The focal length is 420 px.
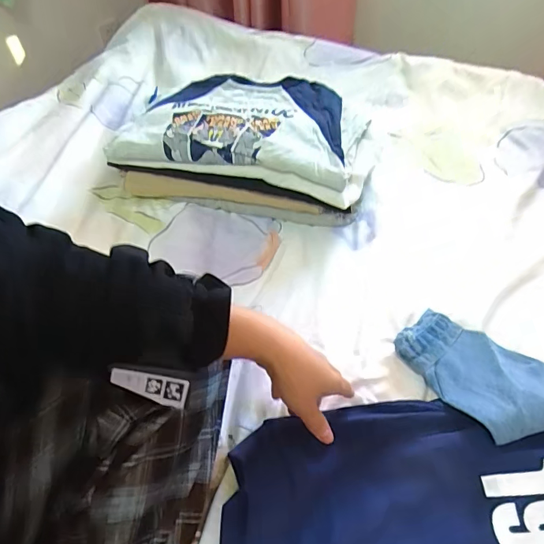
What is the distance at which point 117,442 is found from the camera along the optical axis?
13.62 inches

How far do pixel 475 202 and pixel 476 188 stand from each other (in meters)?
0.037

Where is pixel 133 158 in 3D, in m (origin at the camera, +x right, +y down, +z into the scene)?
(-0.214, -0.176, 0.651)

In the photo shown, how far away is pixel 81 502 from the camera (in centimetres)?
34.7

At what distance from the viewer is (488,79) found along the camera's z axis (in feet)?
2.765

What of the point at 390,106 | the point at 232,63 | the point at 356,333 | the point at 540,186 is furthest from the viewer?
the point at 232,63

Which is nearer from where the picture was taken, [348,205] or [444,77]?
[348,205]

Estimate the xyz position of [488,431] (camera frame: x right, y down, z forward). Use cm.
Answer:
(22.0, 16.1, 43.6)

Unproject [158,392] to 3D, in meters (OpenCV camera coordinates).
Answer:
(-0.091, 0.097, 0.341)

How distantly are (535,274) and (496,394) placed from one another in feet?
0.719

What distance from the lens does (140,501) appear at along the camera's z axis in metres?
0.357

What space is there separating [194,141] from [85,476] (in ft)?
1.480

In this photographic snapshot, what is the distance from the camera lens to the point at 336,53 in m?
0.881

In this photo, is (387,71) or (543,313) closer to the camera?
(543,313)

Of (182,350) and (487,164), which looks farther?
(487,164)

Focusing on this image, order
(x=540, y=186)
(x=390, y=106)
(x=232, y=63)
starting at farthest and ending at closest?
(x=232, y=63), (x=390, y=106), (x=540, y=186)

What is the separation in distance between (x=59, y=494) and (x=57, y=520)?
22 mm

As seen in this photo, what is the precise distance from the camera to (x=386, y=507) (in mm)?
415

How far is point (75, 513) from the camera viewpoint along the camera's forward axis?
34.7 centimetres

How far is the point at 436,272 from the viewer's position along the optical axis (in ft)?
1.970

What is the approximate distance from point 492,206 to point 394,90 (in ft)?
1.152

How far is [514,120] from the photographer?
0.774m

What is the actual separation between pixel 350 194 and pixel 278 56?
56.9cm
